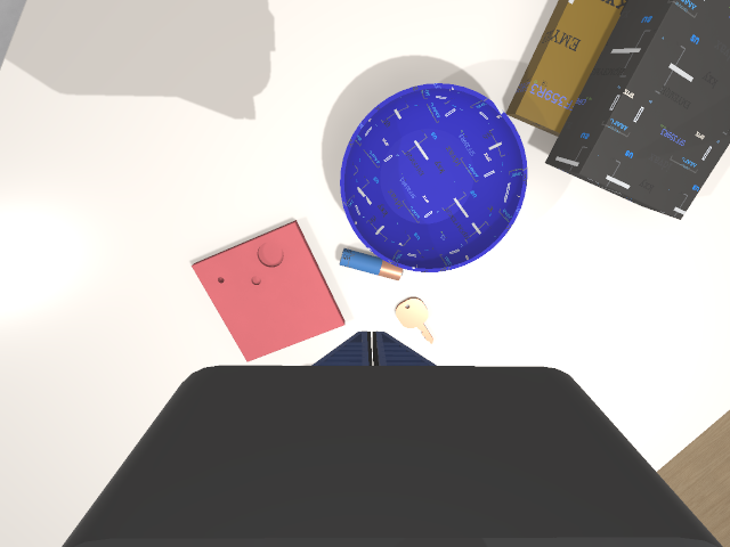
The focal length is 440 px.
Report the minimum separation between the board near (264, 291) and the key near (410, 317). 44 millimeters
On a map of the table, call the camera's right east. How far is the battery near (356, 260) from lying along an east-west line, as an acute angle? 16°
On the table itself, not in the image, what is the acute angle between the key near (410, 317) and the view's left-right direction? 58°
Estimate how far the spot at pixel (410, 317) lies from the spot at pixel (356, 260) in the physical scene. 71 millimeters
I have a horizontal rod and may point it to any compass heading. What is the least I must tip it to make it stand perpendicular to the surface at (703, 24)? 73°
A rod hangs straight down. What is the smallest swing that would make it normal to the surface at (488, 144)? 46°
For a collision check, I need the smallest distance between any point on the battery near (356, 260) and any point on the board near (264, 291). 18 millimeters
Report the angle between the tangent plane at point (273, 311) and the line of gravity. 90°
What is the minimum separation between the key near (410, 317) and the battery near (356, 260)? 21 millimeters
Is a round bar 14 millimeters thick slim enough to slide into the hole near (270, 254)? yes
